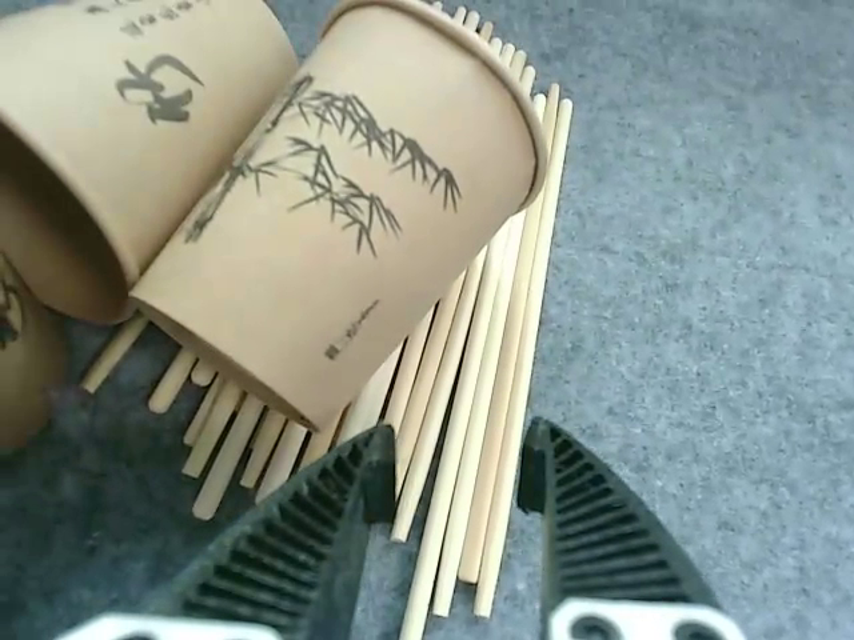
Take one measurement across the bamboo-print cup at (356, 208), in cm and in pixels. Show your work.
True size ≈ 5.4 cm
Edges: (256, 137), (452, 278)
Apparent size = √((452 − 256)² + (278 − 137)²) = 241 px
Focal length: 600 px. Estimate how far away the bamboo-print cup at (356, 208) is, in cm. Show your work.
Depth = focal length × true size / apparent size = 600 × 5.4 / 241 = 13.4 cm
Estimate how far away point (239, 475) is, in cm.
15.5
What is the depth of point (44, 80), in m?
0.11
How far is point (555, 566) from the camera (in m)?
0.09
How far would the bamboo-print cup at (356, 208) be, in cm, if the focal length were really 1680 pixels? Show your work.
Depth = focal length × true size / apparent size = 1680 × 5.4 / 241 = 37.6 cm
